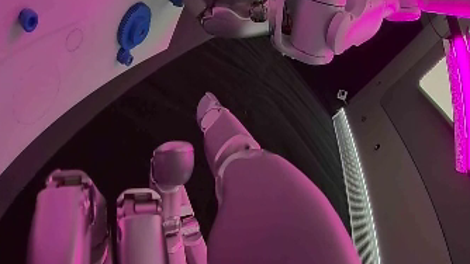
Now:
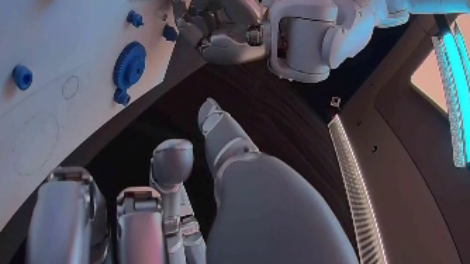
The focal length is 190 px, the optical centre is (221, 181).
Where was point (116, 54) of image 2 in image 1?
[121, 12]
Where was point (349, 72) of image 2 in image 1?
[357, 66]
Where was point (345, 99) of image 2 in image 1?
[352, 93]
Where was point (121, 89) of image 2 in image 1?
[124, 48]
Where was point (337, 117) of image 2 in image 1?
[342, 110]
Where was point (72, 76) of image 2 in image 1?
[76, 28]
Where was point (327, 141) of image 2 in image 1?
[330, 132]
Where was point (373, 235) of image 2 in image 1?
[369, 234]
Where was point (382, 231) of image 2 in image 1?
[378, 230]
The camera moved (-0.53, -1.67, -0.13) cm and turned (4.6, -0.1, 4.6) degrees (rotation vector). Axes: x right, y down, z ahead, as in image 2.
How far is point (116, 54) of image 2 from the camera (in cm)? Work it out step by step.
Match in image 1: (121, 12)
Lens distortion: too large to triangulate
Estimated depth ~ 20.2 cm
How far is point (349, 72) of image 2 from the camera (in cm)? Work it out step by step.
Match in image 1: (357, 66)
Lens distortion: too large to triangulate
Estimated depth ~ 216.9 cm
